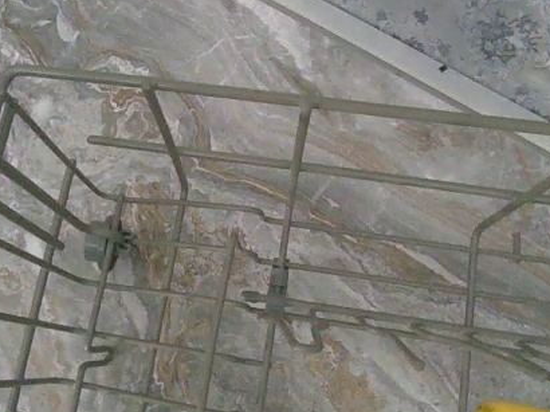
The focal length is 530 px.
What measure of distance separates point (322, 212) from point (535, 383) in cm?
16.7

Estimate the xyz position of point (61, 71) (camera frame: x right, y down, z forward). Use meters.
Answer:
(-0.082, -0.052, 0.197)

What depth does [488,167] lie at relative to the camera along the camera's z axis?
37.2 centimetres

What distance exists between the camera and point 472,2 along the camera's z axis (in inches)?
14.04

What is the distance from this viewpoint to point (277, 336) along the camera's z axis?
1.094 ft

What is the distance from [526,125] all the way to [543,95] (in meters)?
0.219

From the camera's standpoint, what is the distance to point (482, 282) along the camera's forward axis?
1.137 ft

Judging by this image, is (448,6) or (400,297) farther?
(448,6)

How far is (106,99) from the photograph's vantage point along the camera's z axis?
1.254ft

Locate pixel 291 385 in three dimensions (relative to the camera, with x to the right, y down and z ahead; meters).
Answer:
(0.010, 0.112, 0.323)

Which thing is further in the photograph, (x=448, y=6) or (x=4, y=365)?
(x=448, y=6)

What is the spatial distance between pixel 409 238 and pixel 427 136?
0.250 feet

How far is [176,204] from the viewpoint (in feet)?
1.154

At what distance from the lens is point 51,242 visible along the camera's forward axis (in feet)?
0.822

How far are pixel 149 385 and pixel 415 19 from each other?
0.316m

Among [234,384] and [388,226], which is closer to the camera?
[234,384]

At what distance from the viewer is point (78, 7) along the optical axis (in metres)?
0.407

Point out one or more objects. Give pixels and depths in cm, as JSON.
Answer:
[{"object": "rack", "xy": [199, 314], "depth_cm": 33.5}]
